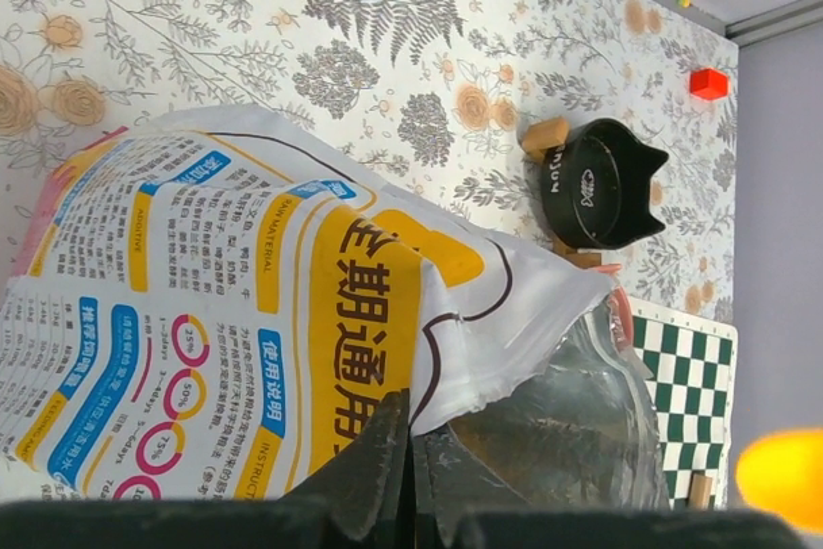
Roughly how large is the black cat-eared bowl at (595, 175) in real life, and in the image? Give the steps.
True span ≈ 12.5 cm
Edges: (604, 119), (604, 248)
Span in the image = 248 − 119 = 129 px
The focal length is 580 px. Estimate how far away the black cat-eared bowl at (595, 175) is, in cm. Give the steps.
Depth = focal length × true span / span in the image = 580 × 12.5 / 129 = 56.2 cm
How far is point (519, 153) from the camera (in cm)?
56.4
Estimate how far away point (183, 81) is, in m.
0.377
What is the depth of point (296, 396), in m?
0.174
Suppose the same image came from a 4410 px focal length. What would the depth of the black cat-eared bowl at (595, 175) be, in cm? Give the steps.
Depth = focal length × true span / span in the image = 4410 × 12.5 / 129 = 427.3 cm
